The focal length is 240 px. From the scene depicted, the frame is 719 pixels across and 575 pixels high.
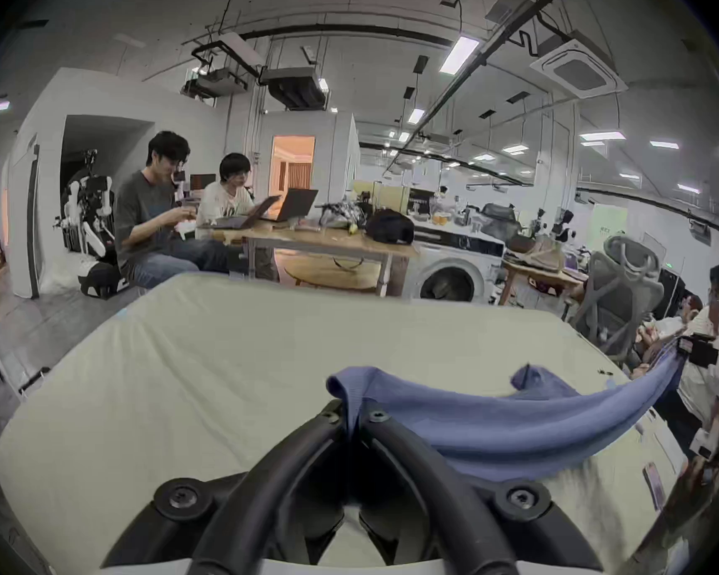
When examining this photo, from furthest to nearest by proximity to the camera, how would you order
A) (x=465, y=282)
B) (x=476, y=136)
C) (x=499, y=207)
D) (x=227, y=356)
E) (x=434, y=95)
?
1. (x=476, y=136)
2. (x=434, y=95)
3. (x=499, y=207)
4. (x=465, y=282)
5. (x=227, y=356)

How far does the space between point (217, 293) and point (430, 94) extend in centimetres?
825.8

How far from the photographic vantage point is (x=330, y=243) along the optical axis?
40.05 inches

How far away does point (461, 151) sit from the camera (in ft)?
23.48

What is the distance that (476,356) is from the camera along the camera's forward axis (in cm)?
64.1

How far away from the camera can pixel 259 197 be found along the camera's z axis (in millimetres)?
5580

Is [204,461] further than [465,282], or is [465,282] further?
[465,282]

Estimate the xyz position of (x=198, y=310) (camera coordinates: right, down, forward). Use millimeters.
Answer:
(-507, 70, 634)

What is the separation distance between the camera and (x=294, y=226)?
115.3 centimetres

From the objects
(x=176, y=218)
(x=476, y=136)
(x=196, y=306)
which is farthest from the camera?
(x=476, y=136)

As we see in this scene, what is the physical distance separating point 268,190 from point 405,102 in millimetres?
5146

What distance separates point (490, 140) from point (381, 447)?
31.080 ft

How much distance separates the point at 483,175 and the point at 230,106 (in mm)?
8051

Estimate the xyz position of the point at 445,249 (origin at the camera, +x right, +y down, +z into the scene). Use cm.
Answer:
(47.5, -20.9, 125.6)

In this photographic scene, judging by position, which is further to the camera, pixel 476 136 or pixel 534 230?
pixel 476 136

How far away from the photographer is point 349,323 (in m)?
0.73

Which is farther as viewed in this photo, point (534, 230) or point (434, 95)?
point (434, 95)

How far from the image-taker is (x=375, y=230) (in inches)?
47.08

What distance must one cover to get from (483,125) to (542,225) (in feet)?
15.97

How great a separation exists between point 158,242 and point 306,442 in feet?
4.81

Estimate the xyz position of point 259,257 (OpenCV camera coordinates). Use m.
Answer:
(-0.614, -0.189, 1.375)

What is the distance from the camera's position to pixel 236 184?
137.4 cm

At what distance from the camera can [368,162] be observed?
7413 mm
